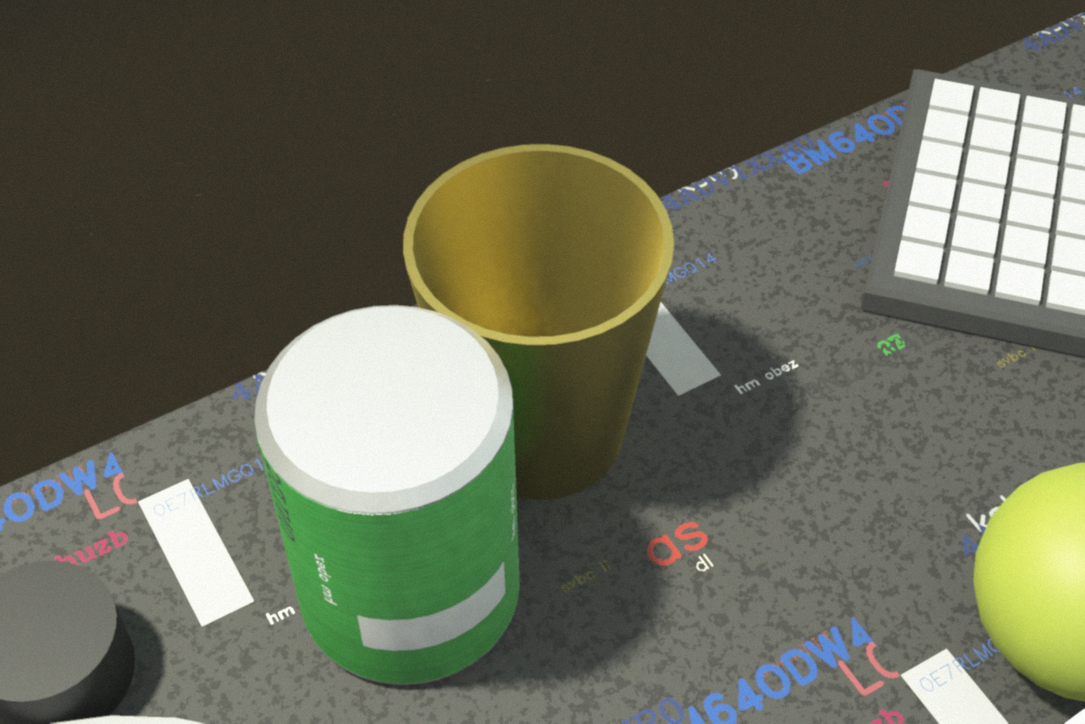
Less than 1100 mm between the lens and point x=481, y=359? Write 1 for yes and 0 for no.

1

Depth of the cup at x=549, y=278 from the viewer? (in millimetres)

572 mm

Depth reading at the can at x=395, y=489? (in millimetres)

443 mm

